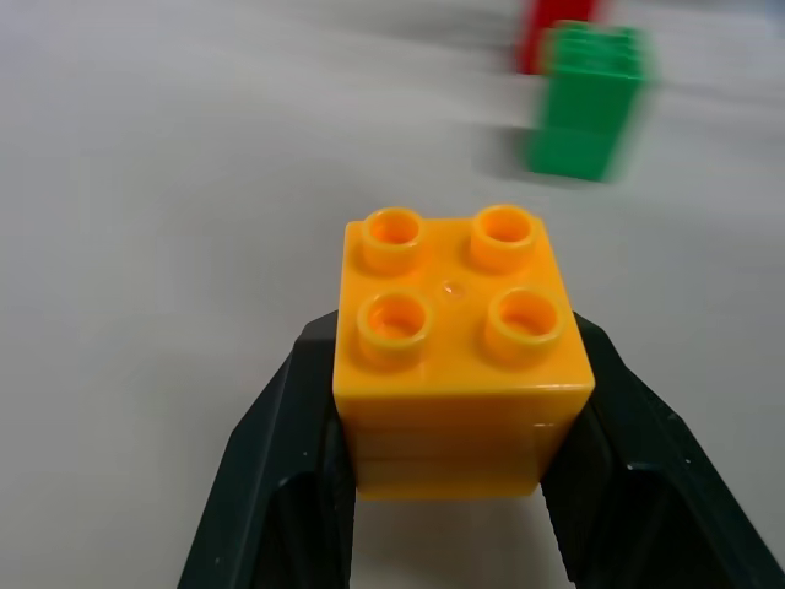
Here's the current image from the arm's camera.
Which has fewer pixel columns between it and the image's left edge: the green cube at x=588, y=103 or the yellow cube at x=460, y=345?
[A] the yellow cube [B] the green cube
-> [A] the yellow cube
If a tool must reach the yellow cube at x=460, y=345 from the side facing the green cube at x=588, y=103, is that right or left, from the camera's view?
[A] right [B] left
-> [A] right
